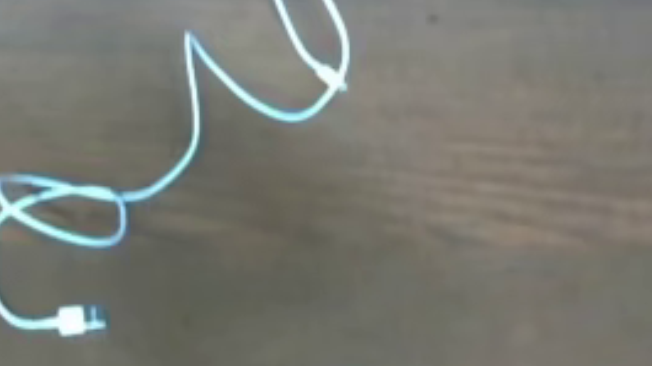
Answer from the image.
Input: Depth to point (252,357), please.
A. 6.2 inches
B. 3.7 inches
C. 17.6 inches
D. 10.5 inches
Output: C
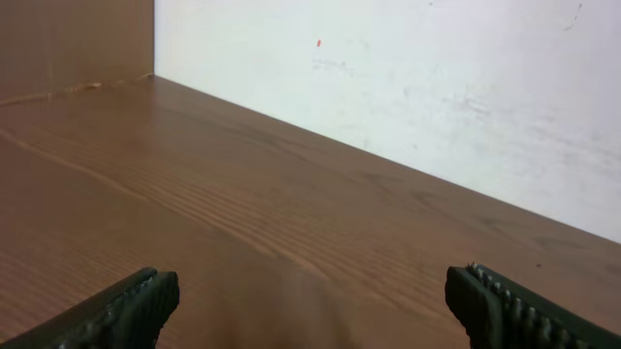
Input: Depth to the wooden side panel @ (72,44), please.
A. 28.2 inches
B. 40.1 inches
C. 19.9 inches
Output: C
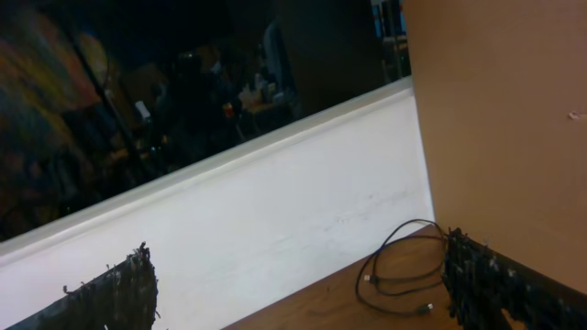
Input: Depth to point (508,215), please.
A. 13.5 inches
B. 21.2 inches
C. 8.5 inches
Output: B
